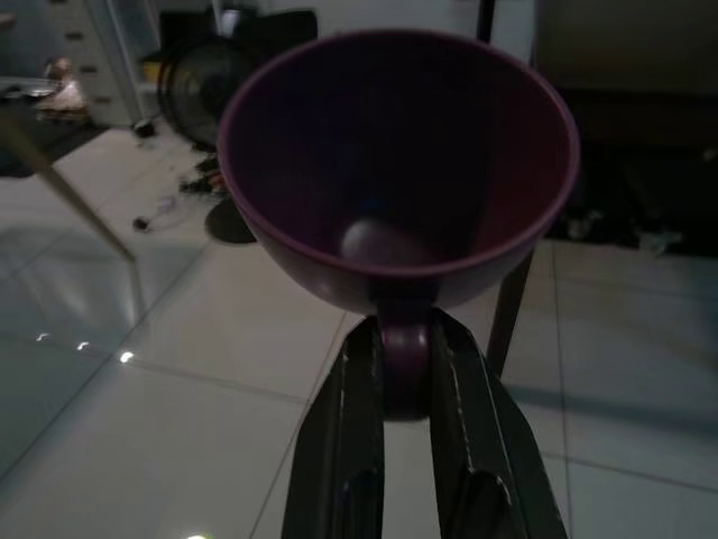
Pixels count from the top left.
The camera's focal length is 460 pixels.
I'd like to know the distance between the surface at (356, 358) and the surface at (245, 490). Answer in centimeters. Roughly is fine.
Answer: 89
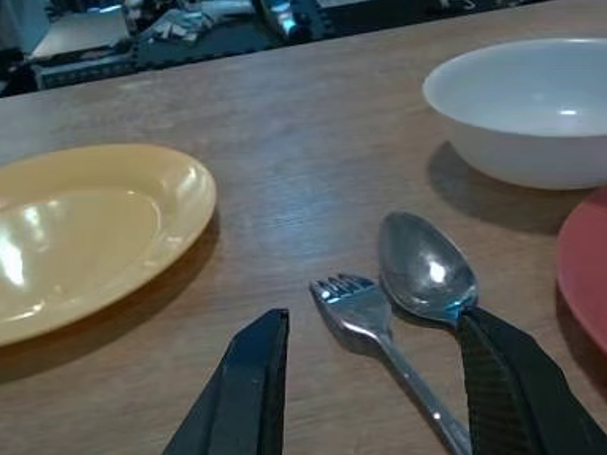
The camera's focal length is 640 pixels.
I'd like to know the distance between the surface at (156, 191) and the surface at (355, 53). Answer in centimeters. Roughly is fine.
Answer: 30
